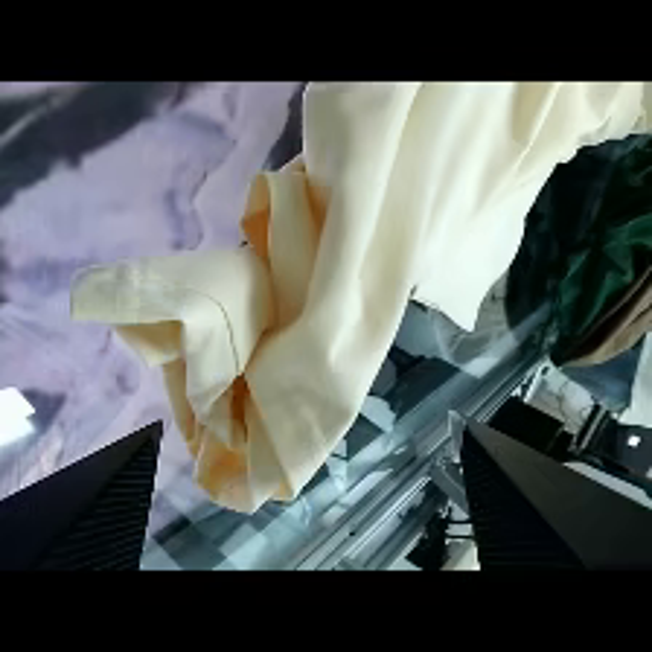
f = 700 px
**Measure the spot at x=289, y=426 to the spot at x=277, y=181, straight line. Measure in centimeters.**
~9.2 centimeters

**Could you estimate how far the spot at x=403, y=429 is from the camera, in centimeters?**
~59.8 centimeters

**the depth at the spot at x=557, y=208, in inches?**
~30.9 inches

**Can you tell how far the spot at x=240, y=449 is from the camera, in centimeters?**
~28.5 centimeters

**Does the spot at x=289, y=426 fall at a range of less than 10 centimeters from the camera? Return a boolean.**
false

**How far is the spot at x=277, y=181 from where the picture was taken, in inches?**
~10.1 inches

